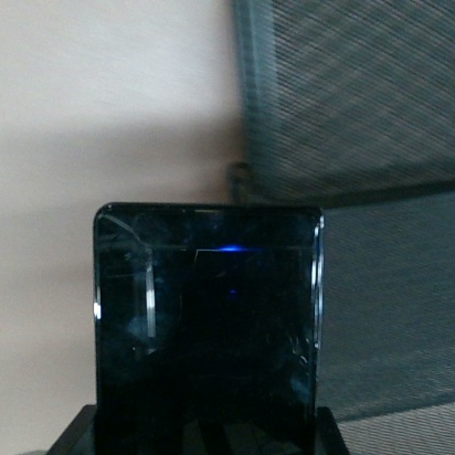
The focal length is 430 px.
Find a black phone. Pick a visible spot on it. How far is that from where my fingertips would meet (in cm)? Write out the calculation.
Where the fingertips would meet: pixel (209, 422), depth ≈ 16.4 cm
Black phone: pixel (209, 289), depth ≈ 13.0 cm
Forward = object depth - fingertip depth = 13.0 - 16.4 = -3.4 cm
Right of the fingertips ≈ 0.2 cm
Down from the fingertips ≈ -5.3 cm
Straight-line distance = √(forward² + right² + down²) = √((-3.4)² + 0.2² + (-5.3)²) = 6.3 cm
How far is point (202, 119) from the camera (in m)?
0.296
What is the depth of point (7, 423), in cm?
36.1
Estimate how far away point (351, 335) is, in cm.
36.6
